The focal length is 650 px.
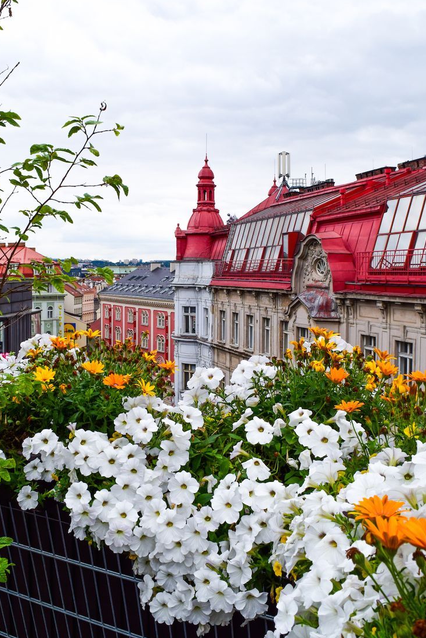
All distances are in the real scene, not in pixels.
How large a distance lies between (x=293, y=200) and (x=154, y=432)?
27475mm

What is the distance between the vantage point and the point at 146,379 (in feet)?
13.8

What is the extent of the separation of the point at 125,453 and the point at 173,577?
24.4 inches

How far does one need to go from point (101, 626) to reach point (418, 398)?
2138 millimetres

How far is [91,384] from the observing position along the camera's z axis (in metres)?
4.05

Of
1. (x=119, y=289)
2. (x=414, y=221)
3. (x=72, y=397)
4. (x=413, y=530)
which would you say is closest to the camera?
(x=413, y=530)

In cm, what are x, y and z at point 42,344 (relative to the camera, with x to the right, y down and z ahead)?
(-135, 20, 509)

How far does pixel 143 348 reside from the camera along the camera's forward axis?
517 centimetres

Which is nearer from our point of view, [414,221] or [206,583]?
[206,583]

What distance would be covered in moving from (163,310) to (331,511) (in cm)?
5386

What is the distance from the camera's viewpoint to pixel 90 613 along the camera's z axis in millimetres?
3675

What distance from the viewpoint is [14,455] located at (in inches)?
155

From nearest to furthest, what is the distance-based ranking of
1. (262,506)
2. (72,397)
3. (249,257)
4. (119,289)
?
(262,506) → (72,397) → (249,257) → (119,289)

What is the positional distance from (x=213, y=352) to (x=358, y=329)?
13734 mm

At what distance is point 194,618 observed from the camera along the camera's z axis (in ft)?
9.76

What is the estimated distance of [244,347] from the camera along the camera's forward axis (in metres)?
27.9

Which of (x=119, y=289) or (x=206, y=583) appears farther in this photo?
(x=119, y=289)

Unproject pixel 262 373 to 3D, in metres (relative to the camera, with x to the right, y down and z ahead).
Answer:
(0.31, 0.34, 4.03)

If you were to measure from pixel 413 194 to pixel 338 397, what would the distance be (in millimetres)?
15626

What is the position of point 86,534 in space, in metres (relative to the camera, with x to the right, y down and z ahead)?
(-0.66, 1.11, 3.37)

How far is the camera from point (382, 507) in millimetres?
1778

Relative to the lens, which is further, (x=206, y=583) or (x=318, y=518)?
(x=206, y=583)

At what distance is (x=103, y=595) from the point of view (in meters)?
3.61
